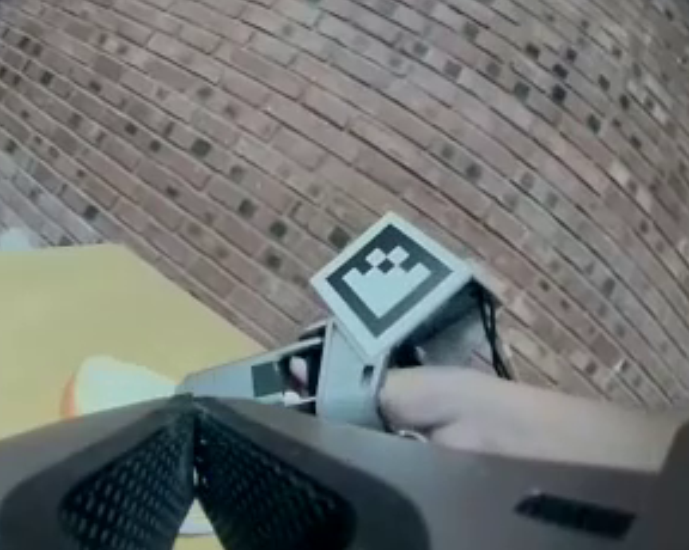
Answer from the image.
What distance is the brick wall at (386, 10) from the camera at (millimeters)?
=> 777 mm
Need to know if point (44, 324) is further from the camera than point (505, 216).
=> no
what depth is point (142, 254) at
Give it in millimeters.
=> 787 mm
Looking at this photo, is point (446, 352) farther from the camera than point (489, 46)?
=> no
